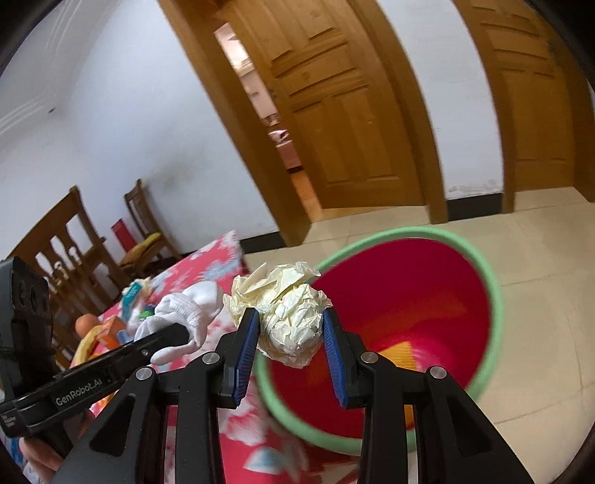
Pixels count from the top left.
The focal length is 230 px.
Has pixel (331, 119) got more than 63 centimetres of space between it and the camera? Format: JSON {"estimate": true}
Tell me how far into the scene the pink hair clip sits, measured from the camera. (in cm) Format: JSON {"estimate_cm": null}
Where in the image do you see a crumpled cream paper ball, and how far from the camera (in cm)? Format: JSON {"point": [286, 313], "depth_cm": 11.1}
